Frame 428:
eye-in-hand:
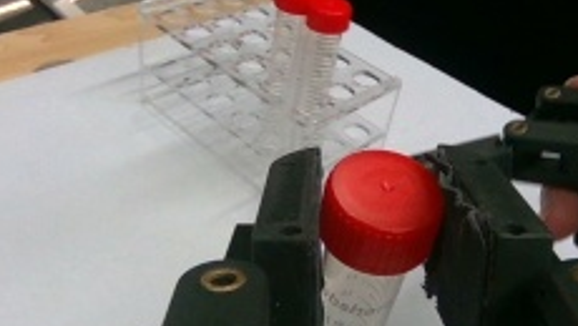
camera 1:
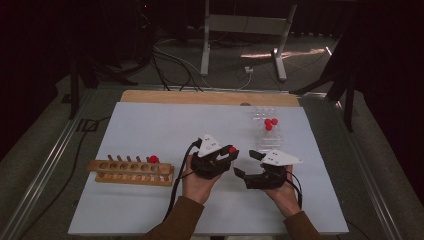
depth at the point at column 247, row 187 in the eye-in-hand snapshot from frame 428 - 13.4 in
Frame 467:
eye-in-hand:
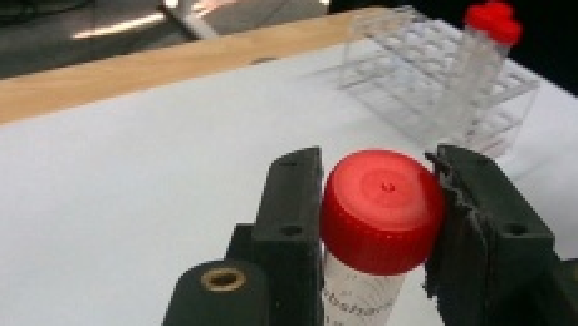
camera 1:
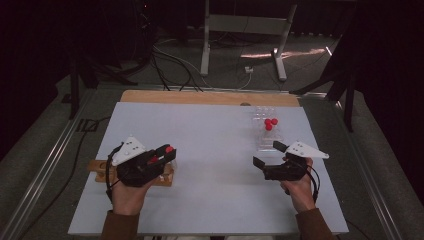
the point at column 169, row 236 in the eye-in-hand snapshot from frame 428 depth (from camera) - 12.0 in
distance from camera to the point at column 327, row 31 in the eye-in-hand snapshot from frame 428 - 10.1 in
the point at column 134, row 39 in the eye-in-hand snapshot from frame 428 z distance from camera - 19.7 in
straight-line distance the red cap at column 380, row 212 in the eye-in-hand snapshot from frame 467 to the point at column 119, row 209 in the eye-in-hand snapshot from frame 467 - 12.6 in
